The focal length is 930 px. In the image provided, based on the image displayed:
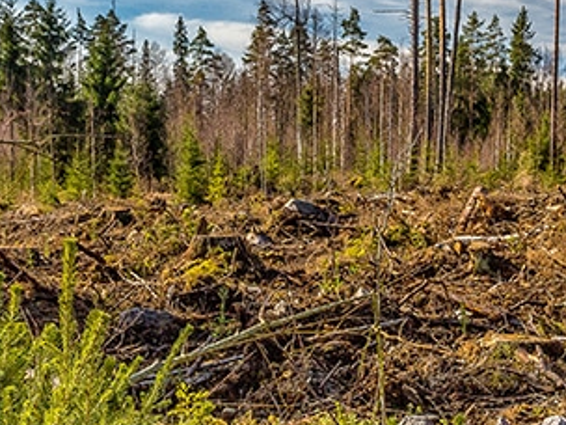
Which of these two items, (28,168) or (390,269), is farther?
(28,168)

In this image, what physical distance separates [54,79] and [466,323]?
1268 inches

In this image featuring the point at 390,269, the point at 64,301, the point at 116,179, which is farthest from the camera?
the point at 116,179

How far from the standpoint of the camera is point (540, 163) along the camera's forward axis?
21.5m

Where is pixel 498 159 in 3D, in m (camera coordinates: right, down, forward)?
(5.31, -1.32, 22.17)

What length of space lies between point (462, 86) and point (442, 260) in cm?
3529

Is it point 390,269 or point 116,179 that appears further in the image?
point 116,179

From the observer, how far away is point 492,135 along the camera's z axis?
37.0 meters

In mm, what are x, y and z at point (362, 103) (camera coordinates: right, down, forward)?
(4406, -5640, 48828)

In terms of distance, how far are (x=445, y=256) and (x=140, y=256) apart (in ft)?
9.70

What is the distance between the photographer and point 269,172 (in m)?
18.9

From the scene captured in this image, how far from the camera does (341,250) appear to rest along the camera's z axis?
9964 millimetres

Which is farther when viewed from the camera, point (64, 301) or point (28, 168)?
point (28, 168)

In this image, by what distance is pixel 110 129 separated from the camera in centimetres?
2717

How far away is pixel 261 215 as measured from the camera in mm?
12174

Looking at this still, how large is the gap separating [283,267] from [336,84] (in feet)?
108

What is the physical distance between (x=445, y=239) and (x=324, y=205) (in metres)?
2.40

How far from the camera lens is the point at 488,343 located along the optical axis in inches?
248

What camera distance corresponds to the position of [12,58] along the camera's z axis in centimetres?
3593

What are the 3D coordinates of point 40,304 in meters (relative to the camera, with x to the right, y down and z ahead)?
(-1.75, 0.72, 7.62)

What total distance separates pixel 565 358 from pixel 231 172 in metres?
13.4

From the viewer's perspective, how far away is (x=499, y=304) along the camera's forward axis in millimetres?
7403

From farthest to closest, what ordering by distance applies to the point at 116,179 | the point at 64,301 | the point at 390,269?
the point at 116,179
the point at 390,269
the point at 64,301
